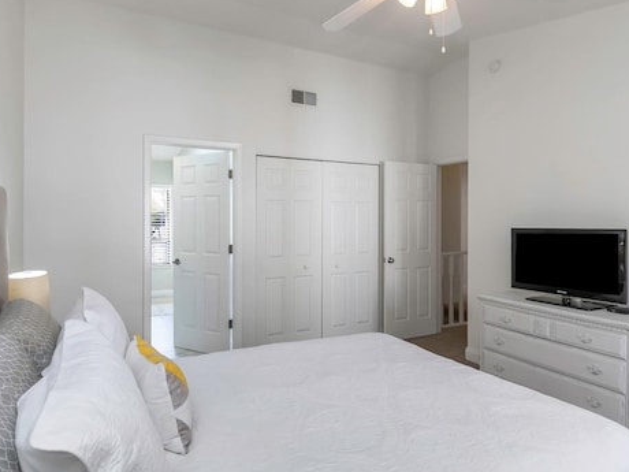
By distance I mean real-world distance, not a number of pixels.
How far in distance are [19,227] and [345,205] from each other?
9.37 feet

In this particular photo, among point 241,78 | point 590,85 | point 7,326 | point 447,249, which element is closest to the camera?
point 7,326

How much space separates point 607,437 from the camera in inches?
57.5

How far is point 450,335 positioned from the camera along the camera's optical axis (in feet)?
16.7

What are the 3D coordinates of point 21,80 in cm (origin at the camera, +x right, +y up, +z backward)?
(-208, 110, -306)

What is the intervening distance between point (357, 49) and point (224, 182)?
1865mm

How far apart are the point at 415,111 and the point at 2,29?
3880 mm

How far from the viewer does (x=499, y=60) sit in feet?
12.5

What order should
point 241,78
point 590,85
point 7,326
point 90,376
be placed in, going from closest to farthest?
point 90,376, point 7,326, point 590,85, point 241,78

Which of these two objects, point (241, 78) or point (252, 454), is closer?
point (252, 454)

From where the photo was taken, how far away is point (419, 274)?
498 cm

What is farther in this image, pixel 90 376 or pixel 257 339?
pixel 257 339

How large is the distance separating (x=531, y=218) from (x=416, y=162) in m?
1.66

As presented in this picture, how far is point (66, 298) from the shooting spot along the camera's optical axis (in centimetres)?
334

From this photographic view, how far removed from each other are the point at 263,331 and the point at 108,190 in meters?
1.85

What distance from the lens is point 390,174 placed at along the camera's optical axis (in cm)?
474

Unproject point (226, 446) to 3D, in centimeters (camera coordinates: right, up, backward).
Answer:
(-28, -67, -140)

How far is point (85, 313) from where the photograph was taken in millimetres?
1629

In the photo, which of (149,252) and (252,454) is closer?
(252,454)

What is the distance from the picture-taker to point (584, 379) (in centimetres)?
284

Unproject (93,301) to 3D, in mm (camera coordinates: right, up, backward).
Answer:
(-919, -272, -1818)

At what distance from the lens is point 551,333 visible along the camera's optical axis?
3.02m

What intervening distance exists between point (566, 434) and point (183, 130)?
3.38m
